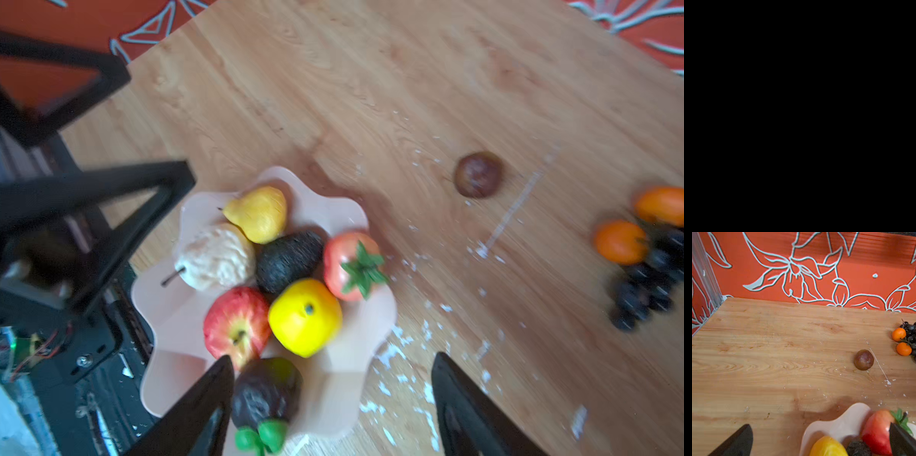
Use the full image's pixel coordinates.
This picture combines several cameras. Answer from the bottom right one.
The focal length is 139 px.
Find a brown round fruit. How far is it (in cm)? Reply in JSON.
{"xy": [863, 359], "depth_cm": 36.3}
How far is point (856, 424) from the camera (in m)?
0.251
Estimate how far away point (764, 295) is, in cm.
58.2
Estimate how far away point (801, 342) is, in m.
0.442
